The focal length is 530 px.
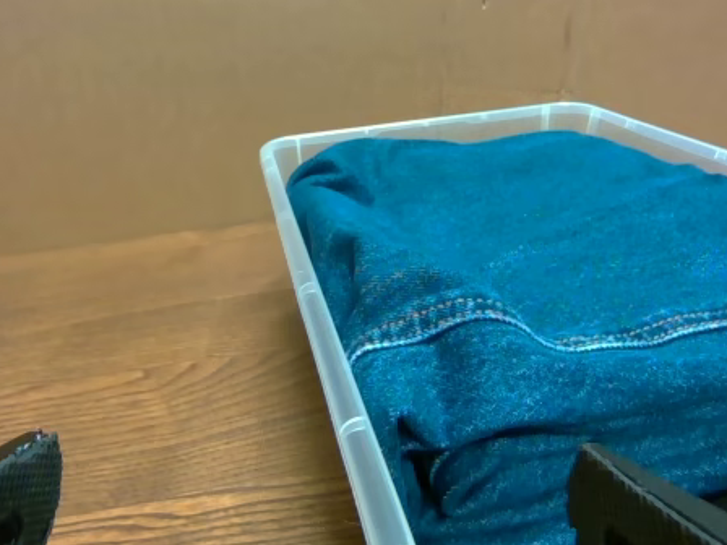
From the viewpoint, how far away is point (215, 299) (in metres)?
0.467

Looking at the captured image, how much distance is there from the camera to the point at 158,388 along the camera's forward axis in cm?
36.3

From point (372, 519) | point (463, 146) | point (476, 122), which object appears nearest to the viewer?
point (372, 519)

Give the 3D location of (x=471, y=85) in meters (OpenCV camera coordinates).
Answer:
(0.119, -0.211, 0.607)

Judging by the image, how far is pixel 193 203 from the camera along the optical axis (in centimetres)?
58.8

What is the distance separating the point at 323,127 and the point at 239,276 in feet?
0.659

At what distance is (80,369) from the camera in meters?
0.383

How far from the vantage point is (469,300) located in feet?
0.593

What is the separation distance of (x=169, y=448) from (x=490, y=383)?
0.770 ft

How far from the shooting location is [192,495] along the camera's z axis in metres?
0.286

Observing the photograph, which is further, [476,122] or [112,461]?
[476,122]

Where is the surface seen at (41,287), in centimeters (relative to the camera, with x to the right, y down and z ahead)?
(-32.2, 1.5, 49.6)

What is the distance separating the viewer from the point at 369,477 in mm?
136

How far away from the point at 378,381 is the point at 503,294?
0.307 ft

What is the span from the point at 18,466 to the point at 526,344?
5.40 inches

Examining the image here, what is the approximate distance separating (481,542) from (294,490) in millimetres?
139

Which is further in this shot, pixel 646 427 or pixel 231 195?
pixel 231 195

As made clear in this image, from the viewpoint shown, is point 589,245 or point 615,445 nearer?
point 615,445

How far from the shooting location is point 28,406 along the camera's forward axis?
348 millimetres

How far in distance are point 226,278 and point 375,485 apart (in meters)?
0.394

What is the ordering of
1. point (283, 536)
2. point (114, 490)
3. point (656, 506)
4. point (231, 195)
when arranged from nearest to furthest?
1. point (656, 506)
2. point (283, 536)
3. point (114, 490)
4. point (231, 195)

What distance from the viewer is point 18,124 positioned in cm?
50.8

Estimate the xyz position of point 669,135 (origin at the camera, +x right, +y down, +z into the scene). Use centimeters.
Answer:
(21.0, -9.5, 38.4)
